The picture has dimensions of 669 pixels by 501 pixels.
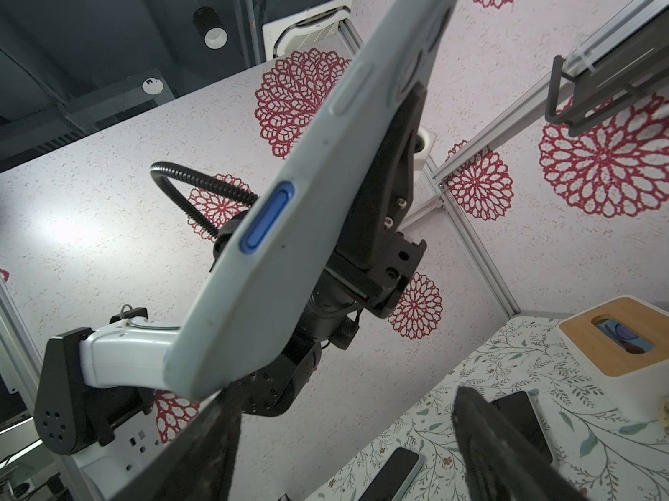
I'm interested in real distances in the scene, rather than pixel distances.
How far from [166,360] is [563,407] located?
566mm

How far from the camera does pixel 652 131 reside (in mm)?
370

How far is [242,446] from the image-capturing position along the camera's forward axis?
677 millimetres

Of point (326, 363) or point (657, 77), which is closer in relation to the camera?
point (657, 77)

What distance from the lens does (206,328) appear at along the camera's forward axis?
0.236ft

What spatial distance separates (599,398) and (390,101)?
54.5 cm

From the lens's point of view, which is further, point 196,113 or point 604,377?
point 196,113

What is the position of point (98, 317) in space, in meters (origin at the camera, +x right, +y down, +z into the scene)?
(-0.533, 0.143, 0.670)

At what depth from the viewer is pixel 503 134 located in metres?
0.570

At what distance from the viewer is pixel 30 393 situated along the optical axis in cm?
62.1

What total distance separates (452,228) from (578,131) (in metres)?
0.464

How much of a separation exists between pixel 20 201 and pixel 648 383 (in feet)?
3.875

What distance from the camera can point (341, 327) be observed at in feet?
0.818

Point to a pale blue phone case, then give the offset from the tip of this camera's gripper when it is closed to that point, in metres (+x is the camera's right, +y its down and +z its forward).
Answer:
[255,303], offset (-0.028, -0.035, -0.016)

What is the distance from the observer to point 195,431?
0.074 m

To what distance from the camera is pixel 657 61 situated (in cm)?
26.0

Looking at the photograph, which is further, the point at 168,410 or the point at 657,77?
the point at 168,410

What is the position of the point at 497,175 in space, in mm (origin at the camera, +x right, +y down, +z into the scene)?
(383, -164, 633)
